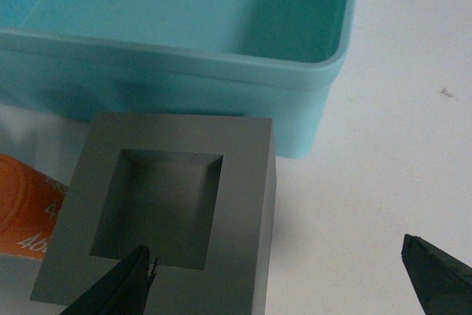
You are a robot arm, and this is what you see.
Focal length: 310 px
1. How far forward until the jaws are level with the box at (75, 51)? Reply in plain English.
Depth-wise, along the approach, the box at (75, 51) lies in front of the fingers by 86 mm.
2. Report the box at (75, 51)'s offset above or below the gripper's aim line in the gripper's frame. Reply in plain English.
Measured in the wrist cam image, the box at (75, 51)'s vertical distance from the end effector's aim line is 47 mm up.
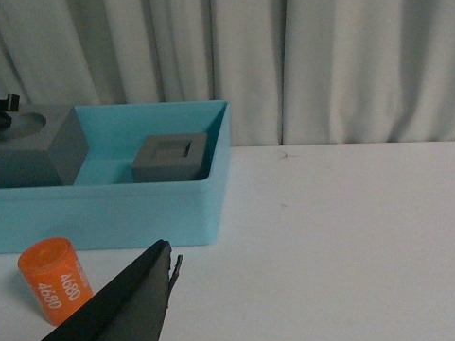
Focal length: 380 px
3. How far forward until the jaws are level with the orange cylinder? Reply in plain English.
Depth-wise, along the approach, the orange cylinder lies in front of the fingers by 175 mm.
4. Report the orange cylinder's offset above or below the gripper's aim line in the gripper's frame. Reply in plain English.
Measured in the wrist cam image, the orange cylinder's vertical distance from the end effector's aim line is 191 mm down.
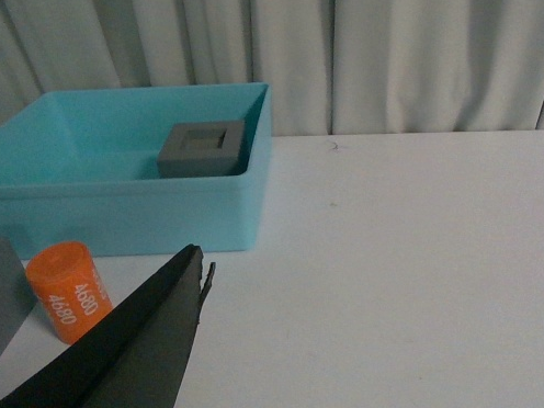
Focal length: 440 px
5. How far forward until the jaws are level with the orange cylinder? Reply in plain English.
Depth-wise, along the approach, the orange cylinder lies in front of the fingers by 175 mm.
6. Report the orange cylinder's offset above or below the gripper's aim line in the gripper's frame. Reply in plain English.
Measured in the wrist cam image, the orange cylinder's vertical distance from the end effector's aim line is 191 mm down.
